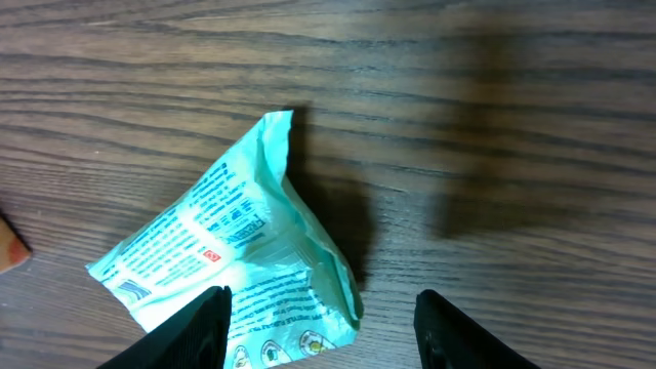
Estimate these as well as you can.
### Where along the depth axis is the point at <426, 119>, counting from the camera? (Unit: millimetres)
approx. 96 millimetres

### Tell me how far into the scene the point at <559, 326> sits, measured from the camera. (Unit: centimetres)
approx. 11 centimetres

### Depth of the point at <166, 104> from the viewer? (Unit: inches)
approx. 5 inches

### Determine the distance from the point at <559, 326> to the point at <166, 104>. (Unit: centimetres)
approx. 16 centimetres

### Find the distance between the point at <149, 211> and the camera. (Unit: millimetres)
approx. 143 millimetres

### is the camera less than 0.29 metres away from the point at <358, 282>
yep

